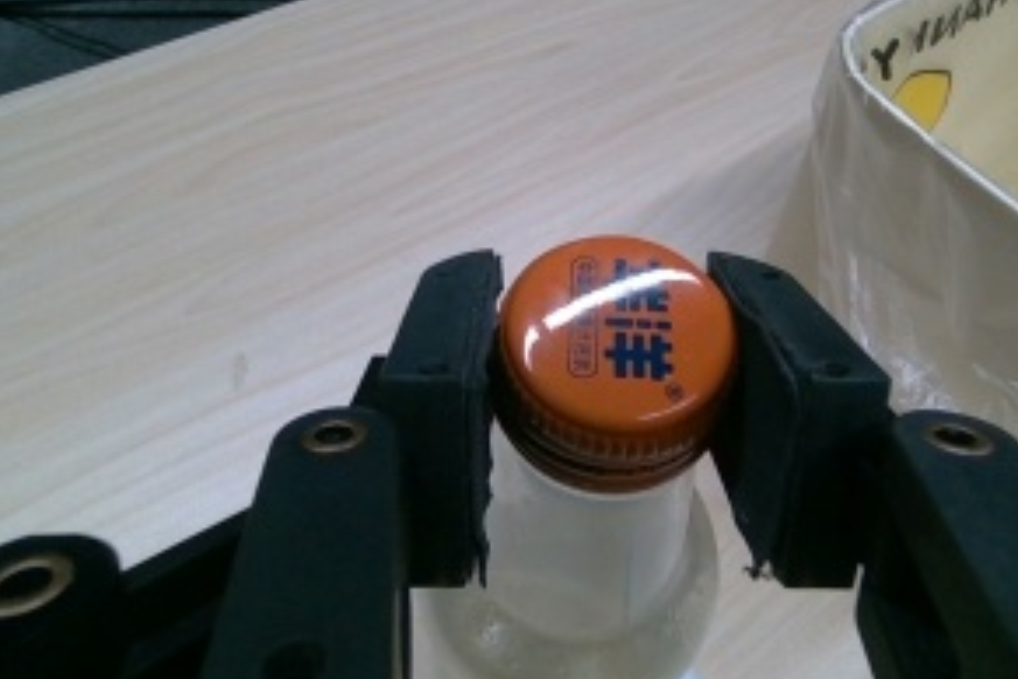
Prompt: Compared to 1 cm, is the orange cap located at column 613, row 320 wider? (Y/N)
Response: Y.

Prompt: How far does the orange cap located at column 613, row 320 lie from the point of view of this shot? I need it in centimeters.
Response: 9.1 cm.

